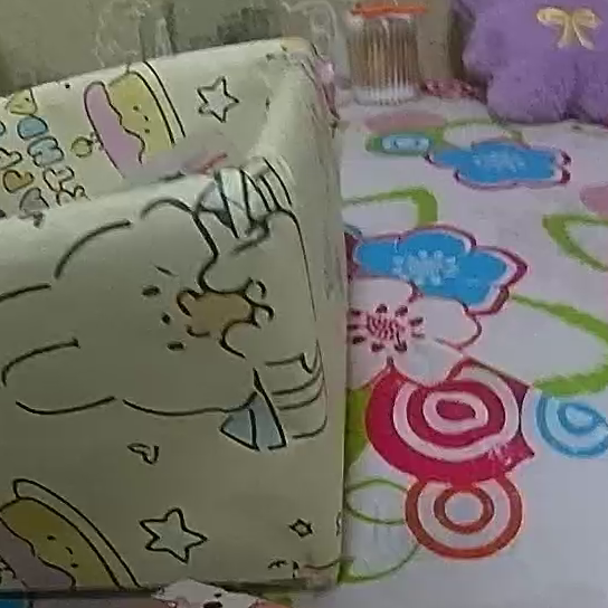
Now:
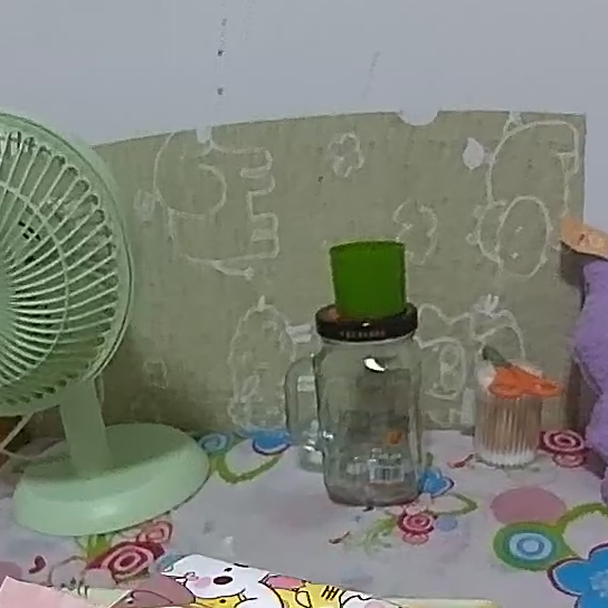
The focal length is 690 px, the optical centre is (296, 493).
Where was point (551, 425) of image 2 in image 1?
[436, 78]
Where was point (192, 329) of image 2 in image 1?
[57, 30]
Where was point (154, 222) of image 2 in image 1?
out of view
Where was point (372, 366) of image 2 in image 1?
out of view
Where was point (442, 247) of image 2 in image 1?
out of view
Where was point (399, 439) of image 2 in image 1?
hidden
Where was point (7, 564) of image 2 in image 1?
out of view
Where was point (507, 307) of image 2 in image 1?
out of view
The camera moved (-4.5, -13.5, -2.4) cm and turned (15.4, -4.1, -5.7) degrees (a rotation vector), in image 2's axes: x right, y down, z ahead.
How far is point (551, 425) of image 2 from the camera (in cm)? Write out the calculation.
Same point in image 1: (436, 78)
Lens distortion: too large to triangulate
Depth by eye ≈ 60.0 cm
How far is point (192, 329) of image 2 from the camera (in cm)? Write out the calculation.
Same point in image 1: (57, 30)
Lens distortion: too large to triangulate
Depth by eye ≈ 62.2 cm
